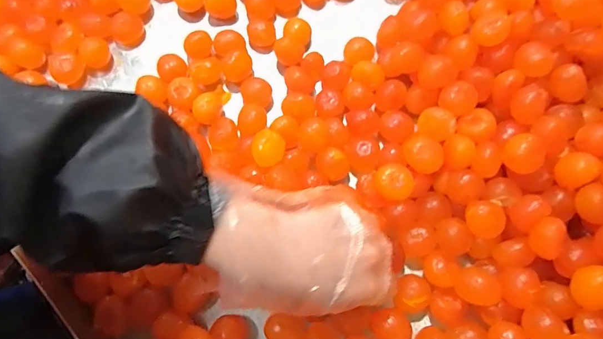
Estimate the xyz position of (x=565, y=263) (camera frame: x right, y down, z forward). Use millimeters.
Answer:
(199, 71, 307)

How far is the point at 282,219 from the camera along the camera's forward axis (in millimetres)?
265

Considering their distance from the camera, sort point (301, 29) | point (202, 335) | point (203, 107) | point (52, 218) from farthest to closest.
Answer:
point (301, 29)
point (203, 107)
point (202, 335)
point (52, 218)

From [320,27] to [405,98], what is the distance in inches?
5.18

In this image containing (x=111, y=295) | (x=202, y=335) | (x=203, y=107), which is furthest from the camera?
(x=203, y=107)

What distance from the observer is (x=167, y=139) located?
0.238 metres

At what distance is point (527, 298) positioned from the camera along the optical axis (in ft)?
0.999

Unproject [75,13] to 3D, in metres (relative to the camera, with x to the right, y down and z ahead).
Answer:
(-0.233, -0.161, 0.419)

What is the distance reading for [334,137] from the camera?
0.373 m

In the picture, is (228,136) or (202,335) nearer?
(202,335)

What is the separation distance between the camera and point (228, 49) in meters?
0.408

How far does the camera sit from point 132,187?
216 mm

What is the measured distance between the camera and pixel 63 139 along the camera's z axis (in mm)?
217

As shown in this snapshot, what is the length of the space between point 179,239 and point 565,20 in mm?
360

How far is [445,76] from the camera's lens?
1.190 ft

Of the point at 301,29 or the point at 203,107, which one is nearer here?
the point at 203,107

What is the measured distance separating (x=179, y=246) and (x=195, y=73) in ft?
0.685

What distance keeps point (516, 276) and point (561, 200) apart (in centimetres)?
7.1

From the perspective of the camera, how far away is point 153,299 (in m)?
0.339

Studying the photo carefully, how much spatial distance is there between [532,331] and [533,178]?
0.118 m

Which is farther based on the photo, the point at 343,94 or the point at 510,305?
the point at 343,94

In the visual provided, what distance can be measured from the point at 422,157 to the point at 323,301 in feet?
0.498

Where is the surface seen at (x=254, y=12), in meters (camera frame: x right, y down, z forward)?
(-0.049, -0.165, 0.427)
